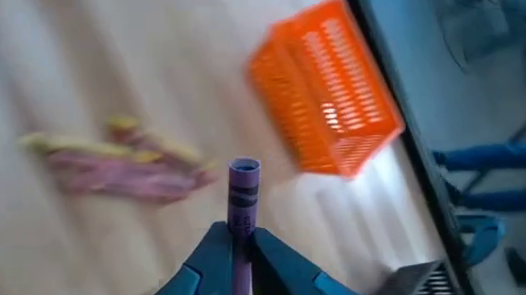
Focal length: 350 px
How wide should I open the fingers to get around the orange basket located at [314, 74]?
11.7 cm
